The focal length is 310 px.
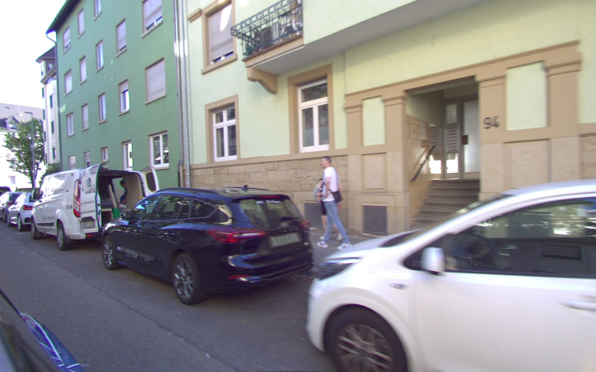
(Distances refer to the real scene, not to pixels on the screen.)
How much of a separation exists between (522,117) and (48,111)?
4845cm

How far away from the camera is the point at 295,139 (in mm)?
8383

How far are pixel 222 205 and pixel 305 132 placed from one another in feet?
17.3

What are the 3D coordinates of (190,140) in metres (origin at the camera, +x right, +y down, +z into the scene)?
(-3.90, -1.64, 11.73)

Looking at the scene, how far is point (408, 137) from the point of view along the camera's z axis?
6554 mm

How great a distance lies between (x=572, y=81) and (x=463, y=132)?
387 cm

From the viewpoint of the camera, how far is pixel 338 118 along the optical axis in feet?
24.4

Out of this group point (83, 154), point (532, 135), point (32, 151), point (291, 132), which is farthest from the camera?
point (32, 151)

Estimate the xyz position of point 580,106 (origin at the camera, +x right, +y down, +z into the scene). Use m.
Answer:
(4.25, -1.13, 4.58)

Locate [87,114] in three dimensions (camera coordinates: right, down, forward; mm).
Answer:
(-13252, -4428, 19918)

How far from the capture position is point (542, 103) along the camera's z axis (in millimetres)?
4922

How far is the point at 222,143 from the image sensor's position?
37.6 ft

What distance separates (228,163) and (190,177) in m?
2.38

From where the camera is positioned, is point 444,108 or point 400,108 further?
point 444,108

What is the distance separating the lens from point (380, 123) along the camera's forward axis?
6.71 meters

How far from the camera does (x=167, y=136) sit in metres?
12.9

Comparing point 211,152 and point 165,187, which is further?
point 211,152

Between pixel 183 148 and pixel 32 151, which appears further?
pixel 32 151

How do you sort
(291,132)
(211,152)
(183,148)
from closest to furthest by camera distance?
(291,132) → (211,152) → (183,148)

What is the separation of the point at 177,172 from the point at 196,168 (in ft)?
3.62

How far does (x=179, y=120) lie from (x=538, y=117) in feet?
36.2

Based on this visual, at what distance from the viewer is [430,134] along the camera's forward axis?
897 cm

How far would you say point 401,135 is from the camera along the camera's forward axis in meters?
6.33
